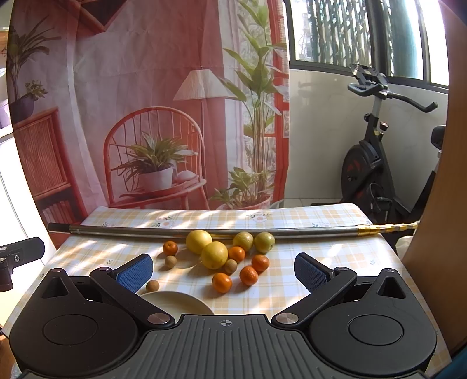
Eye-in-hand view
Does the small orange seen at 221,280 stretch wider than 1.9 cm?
Yes.
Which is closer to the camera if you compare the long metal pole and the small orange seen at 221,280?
small orange
